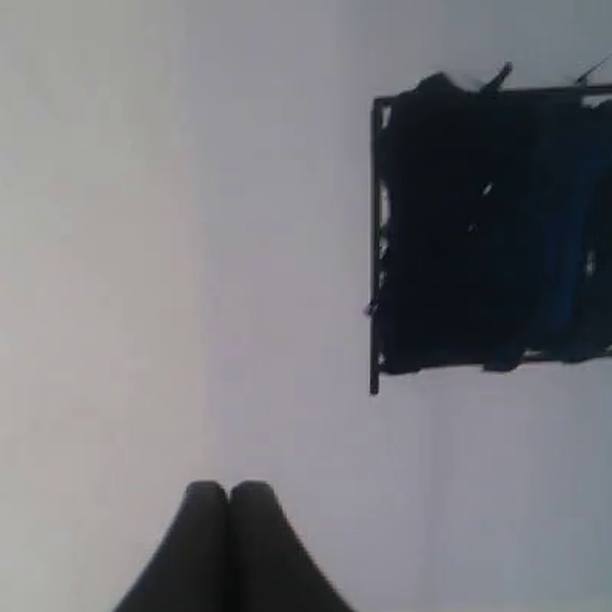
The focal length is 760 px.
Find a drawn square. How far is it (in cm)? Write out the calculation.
Location: (523, 232)
Edge pixels: (524, 363), (527, 88)
Span in pixels = sqrt((527 - 524)^2 + (363 - 88)^2) = 275 px
Physical span ≈ 7.9 cm
Depth = focal length * physical span / span in pixels = 760 * 7.9 / 275 = 21.8 cm
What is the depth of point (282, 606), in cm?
8.1
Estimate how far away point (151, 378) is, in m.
0.226
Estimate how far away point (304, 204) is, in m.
0.209
